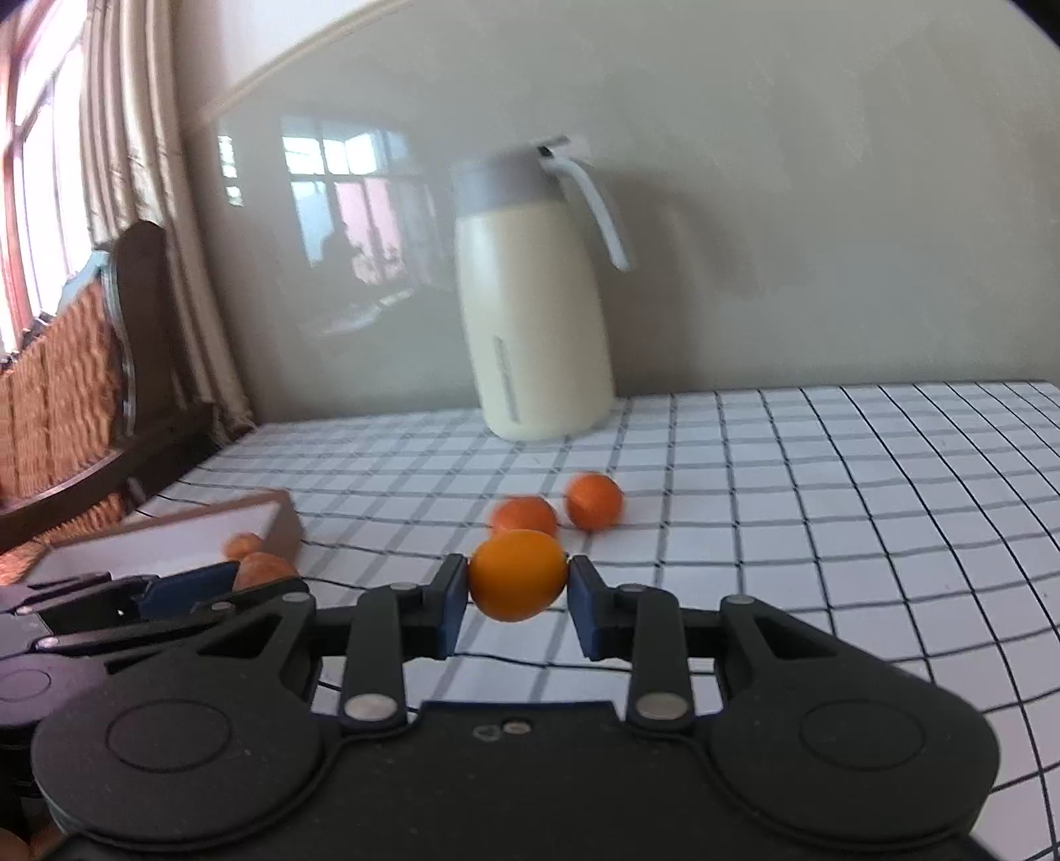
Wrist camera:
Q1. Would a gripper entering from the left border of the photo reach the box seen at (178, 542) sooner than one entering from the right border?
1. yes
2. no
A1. 1

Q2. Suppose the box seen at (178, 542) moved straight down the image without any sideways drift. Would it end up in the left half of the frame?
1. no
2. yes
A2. 2

